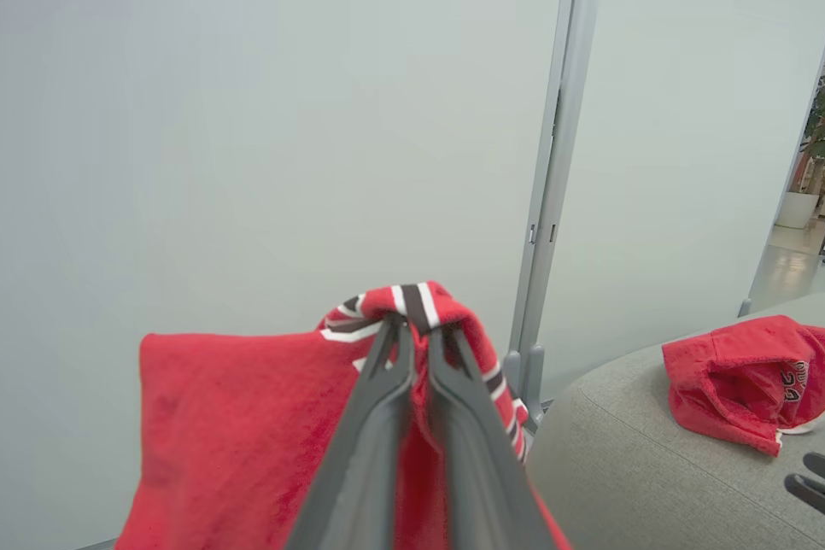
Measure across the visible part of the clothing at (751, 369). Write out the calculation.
Real size ≈ 13.8 cm
Edges: (733, 440), (766, 316)
Apparent size = √((766 - 733)² + (440 - 316)²) = 128 px
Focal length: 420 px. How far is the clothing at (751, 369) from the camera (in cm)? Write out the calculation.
Distance from the camera = focal length · real size / apparent size = 420 · 13.8 / 128 = 45.3 cm
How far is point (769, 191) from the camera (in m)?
1.175
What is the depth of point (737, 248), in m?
1.185
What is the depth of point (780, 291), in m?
2.531
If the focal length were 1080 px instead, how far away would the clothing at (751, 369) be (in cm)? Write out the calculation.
Distance from the camera = focal length · real size / apparent size = 1080 · 13.8 / 128 = 116.4 cm
